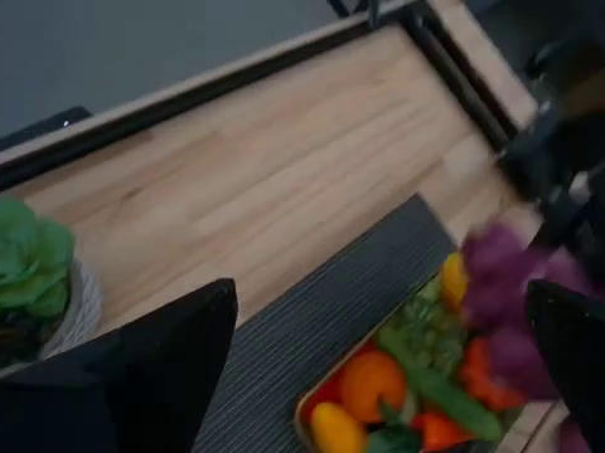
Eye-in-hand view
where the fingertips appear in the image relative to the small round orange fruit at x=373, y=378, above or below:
above
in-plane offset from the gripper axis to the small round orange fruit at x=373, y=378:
1.5 centimetres to the right, 24.5 centimetres down
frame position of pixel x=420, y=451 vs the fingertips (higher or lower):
lower
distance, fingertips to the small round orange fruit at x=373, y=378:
36.0 centimetres
